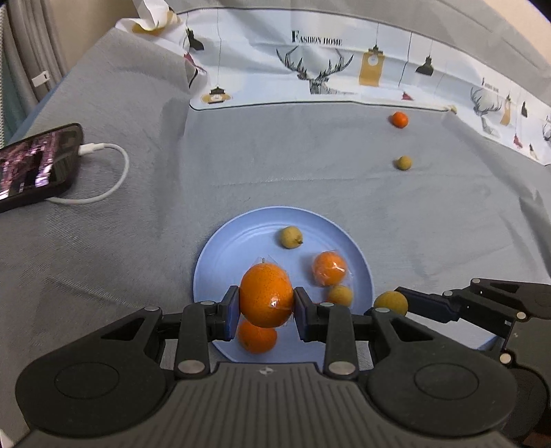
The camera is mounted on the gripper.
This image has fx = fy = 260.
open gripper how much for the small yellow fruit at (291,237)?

Around 1 inch.

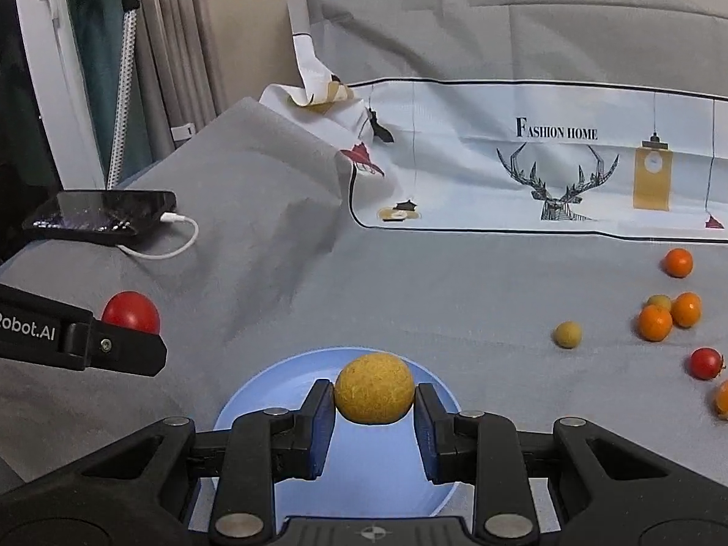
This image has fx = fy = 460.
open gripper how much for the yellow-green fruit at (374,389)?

Around 1 inch.

